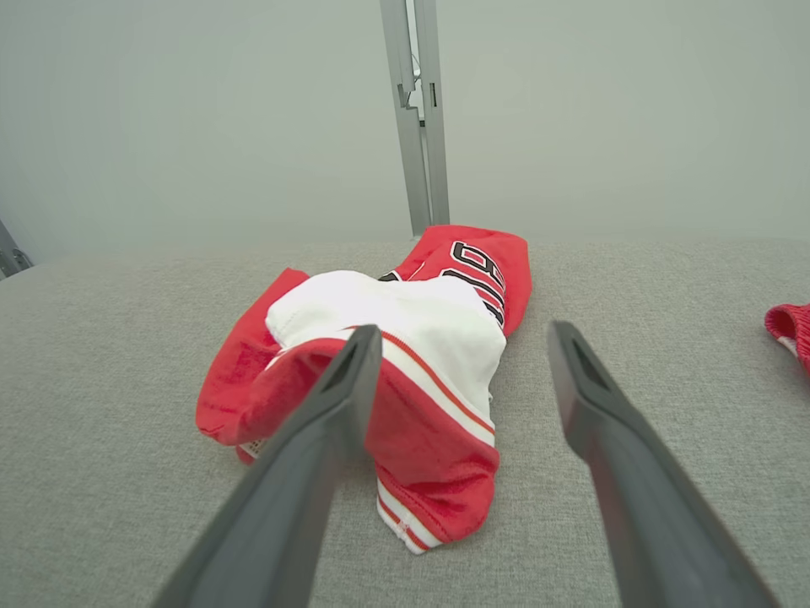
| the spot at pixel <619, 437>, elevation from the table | 0.148 m |
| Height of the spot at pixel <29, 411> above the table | 0.000 m |
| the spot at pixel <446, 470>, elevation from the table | 0.035 m |
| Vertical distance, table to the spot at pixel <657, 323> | 0.000 m |
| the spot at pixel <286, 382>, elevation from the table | 0.091 m |
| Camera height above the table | 0.212 m |
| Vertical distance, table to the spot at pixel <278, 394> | 0.085 m |
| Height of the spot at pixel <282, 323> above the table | 0.083 m |
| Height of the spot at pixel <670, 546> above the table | 0.149 m |
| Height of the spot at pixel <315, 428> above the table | 0.151 m |
